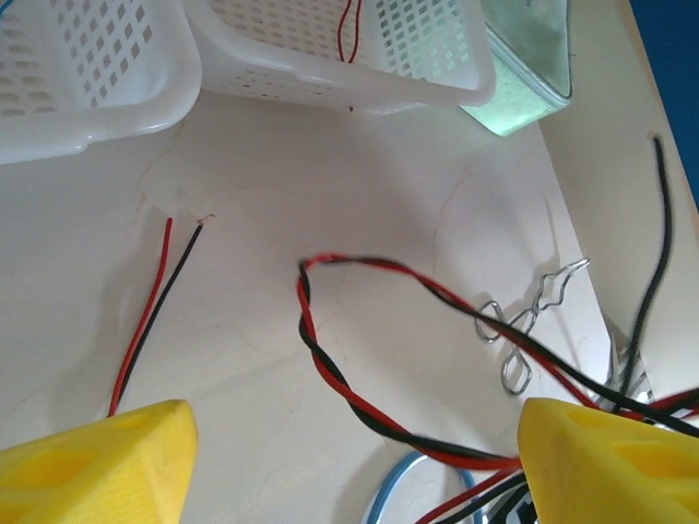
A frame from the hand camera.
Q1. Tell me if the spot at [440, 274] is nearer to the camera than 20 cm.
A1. No.

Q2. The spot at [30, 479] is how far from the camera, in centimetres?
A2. Approx. 6.5 cm.

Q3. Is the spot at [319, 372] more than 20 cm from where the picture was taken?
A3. Yes.

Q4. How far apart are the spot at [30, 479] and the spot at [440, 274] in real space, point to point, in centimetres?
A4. Approx. 39.1 cm.

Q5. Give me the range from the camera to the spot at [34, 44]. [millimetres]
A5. Approx. 251 mm.

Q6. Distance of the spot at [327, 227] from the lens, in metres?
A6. Approx. 0.359 m.

